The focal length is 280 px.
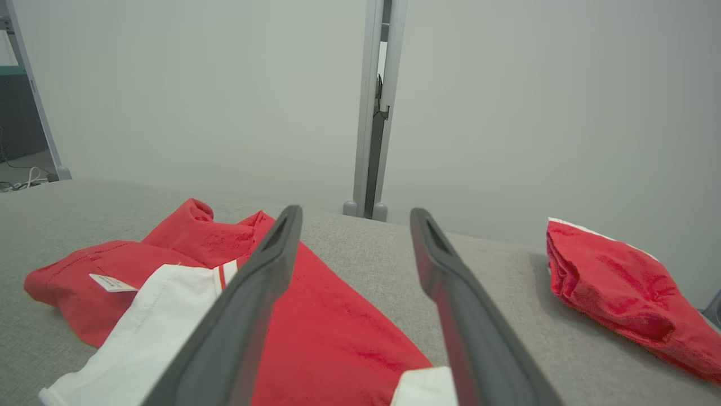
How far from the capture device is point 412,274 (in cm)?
30.8

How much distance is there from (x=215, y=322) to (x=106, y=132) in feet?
3.586

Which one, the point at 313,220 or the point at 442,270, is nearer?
the point at 442,270

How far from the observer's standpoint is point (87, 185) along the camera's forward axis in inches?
18.98

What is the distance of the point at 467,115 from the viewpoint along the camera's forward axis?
0.646m

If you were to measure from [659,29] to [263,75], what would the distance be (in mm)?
854

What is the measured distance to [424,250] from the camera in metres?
0.087

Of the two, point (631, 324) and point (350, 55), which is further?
point (350, 55)

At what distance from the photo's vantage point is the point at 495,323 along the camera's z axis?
0.208 feet

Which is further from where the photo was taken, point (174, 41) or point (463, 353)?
point (174, 41)

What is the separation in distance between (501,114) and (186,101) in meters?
0.806

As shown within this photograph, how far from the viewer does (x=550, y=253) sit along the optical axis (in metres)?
0.314

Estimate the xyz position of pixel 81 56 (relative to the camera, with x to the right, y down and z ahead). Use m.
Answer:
(-0.781, -0.403, 0.736)

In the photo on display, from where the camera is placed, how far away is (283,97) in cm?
69.3

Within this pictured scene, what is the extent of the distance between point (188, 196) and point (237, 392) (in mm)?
494

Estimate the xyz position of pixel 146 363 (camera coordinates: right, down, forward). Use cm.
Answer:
(-14.8, 11.5, 18.5)

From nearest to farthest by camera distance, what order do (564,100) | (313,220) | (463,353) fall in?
(463,353) < (313,220) < (564,100)

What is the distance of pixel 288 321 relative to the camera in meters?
0.216

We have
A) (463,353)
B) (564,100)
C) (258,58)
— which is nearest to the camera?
(463,353)

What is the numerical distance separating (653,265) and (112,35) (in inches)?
46.51

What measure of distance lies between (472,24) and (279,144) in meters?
0.534

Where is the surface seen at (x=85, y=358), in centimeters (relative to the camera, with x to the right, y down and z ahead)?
(-20.2, 11.8, 19.1)

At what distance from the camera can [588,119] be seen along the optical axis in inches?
23.57
